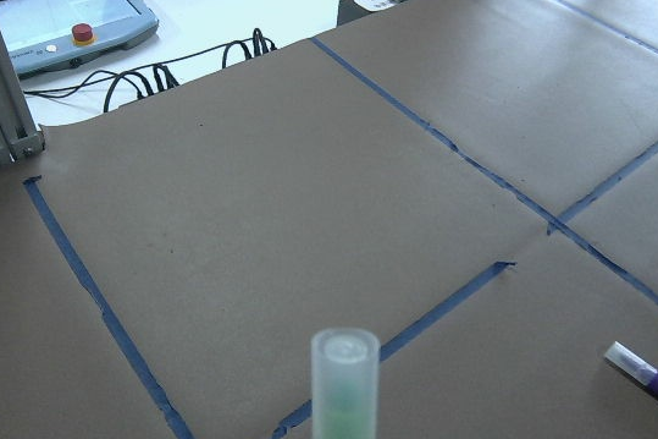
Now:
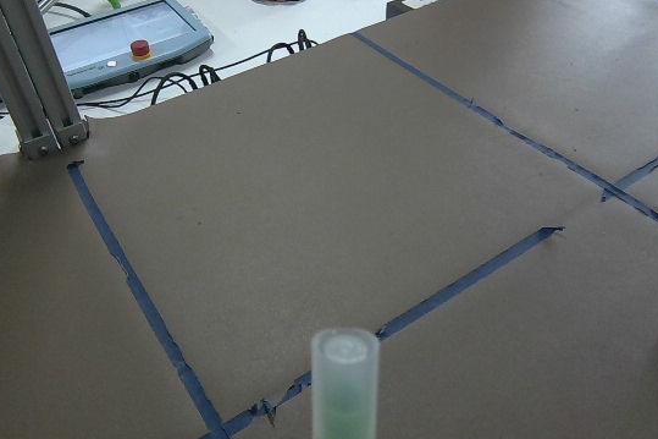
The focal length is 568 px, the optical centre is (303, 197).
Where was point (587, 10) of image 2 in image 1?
[531, 28]
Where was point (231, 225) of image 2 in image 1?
[204, 255]
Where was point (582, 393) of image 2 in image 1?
[535, 426]
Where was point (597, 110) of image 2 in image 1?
[541, 139]
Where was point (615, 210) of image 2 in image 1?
[559, 245]
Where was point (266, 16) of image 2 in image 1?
out of view
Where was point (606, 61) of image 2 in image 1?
[548, 86]
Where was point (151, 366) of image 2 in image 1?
[137, 410]
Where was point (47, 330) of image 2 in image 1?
[23, 373]
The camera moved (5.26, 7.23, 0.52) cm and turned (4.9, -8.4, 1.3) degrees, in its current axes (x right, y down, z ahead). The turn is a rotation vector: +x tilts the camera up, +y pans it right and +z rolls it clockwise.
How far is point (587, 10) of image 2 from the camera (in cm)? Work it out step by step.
In image 1: (531, 28)
Lens distortion: small
Without the rotation = (531, 28) rotated by (-4.9, 8.4, -1.3) degrees = (624, 63)
Shift in y = 63 - 10 = 53 px
Pixels from centre = 63 - 197 = -134 px
Depth = (focal length · move down - pixels from centre · move ahead) / shift = (568 · 7.23 - (-134) · 0.52) / 53 = (4106.64 - (-69.68)) / 53 = 4176.32 / 53 = 78.8 cm
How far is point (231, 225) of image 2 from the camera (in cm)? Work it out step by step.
In image 1: (204, 255)
Lens distortion: small
Without the rotation = (204, 255) rotated by (-4.9, 8.4, -1.3) degrees = (289, 305)
Shift in y = 305 - 225 = 80 px
Pixels from centre = 305 - 197 = 108 px
Depth = (focal length · move down - pixels from centre · move ahead) / shift = (568 · 7.23 - 108 · 0.52) / 80 = (4106.64 - 56.16) / 80 = 4050.48 / 80 = 50.6 cm
